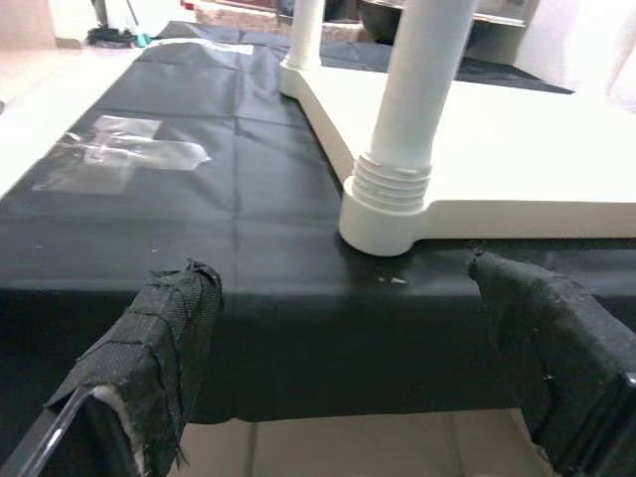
Work out whether the spot at (569, 69) or the spot at (232, 83) is the more distant one.
the spot at (569, 69)

Check which of the spot at (611, 420) and the spot at (170, 33) is farther from the camera.
the spot at (170, 33)

Range to the spot at (513, 268)? Answer in centimetres. Roughly is fine.
~9 cm

Depth of the spot at (113, 238) from the viewer? Answer in centimetres. Roughly is fine.
~25 cm

Depth reading at the spot at (335, 170)? Answer in centimetres. Roughly is fine.
~38 cm

Q: distance between the spot at (513, 268) and the spot at (170, 33)? Answer in centimetres. Roughly is fine.
~88 cm

